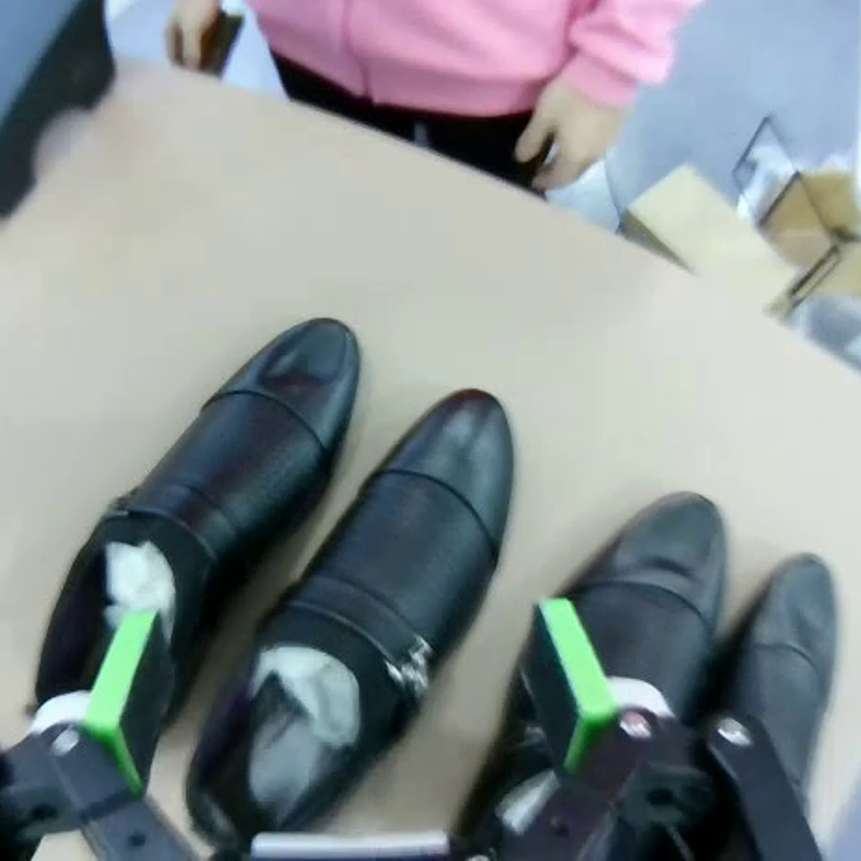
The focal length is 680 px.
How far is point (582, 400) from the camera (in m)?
0.391
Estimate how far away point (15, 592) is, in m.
0.389
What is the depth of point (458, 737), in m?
0.337
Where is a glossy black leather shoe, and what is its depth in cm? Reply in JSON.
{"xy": [331, 683], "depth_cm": 27.2}
